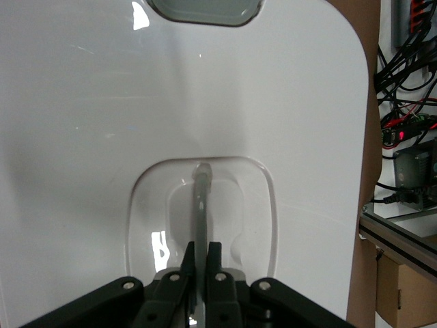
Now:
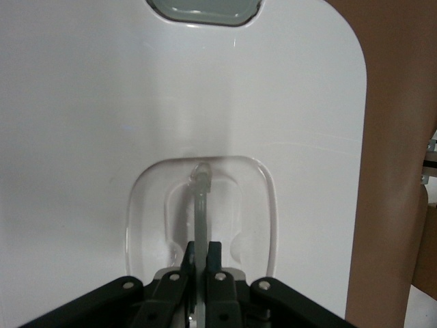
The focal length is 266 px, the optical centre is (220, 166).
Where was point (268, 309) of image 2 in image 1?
on the gripper
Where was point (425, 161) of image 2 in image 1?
[360, 225]
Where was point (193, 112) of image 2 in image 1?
hidden
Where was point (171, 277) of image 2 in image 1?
on the gripper
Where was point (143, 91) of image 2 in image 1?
hidden
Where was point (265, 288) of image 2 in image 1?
on the gripper
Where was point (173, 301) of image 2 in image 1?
on the gripper
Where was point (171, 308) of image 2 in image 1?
on the gripper
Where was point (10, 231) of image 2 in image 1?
out of view
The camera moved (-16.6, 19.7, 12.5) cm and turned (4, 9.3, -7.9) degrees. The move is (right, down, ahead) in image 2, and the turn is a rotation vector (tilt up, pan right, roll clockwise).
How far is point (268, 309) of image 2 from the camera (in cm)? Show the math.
In image 1: it moves with the camera, so can't triangulate
Depth: about 10.3 cm
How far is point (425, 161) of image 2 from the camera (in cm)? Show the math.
In image 1: (360, 225)
Lens distortion: small
With the camera's turn undone = (360, 225) rotated by (-4, -9.3, 7.9) degrees = (301, 255)
Shift in x = 301 - 425 = -124 px
Pixels from centre = 301 - 220 = 81 px
Depth = (focal length * move right - pixels from centre * move ahead) / shift = (266 * (-16.6) - 81 * 12.5) / (-124) = (-4415.6 - 1012.5) / (-124) = -5428.1 / (-124) = 43.8 cm
